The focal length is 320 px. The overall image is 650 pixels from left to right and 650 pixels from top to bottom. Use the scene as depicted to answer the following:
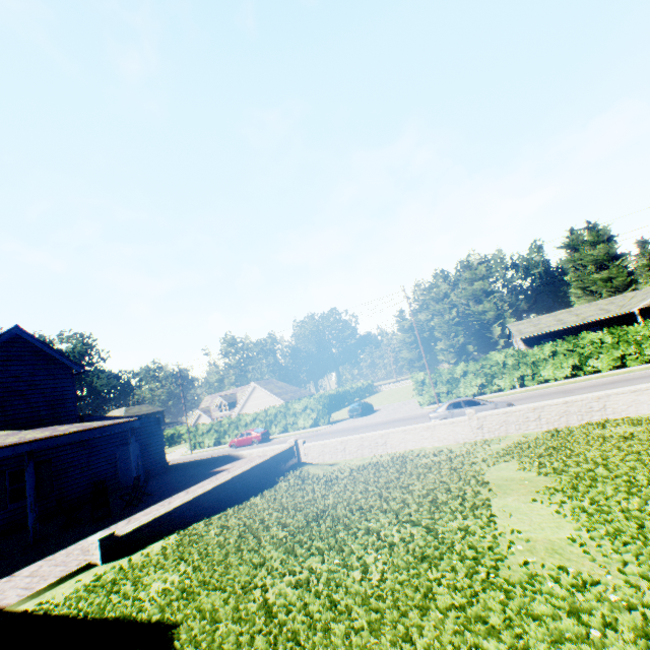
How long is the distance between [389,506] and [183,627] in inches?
179

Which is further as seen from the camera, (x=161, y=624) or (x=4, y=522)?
(x=4, y=522)

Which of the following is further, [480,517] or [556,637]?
[480,517]

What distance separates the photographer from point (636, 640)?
2984mm

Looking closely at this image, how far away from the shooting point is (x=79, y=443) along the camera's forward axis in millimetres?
17391

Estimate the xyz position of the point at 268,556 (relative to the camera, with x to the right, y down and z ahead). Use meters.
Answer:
(-1.11, 4.56, 6.42)

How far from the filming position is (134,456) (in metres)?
15.1

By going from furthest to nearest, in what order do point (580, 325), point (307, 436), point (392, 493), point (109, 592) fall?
1. point (580, 325)
2. point (307, 436)
3. point (392, 493)
4. point (109, 592)

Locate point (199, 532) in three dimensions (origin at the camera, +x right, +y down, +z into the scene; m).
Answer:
(-3.49, 5.79, 9.05)

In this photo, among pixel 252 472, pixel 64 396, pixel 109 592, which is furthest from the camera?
pixel 64 396

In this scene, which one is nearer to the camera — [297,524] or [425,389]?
[297,524]

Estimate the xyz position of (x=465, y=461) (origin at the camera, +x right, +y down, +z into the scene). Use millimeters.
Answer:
(5241, 5090, 12109)

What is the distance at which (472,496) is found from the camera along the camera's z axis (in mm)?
7344

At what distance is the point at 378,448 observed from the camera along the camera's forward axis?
59.3 ft

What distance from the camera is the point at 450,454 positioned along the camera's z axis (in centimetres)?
1438

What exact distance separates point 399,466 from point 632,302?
40193 millimetres

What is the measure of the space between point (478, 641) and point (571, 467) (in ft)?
22.1

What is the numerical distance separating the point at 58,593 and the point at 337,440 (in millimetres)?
13678

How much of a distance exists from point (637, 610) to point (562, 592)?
65 centimetres

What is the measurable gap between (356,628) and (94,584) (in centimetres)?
642

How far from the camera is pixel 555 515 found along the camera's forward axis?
5.73 meters

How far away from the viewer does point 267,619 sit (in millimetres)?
4496

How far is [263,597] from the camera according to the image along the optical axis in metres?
5.09
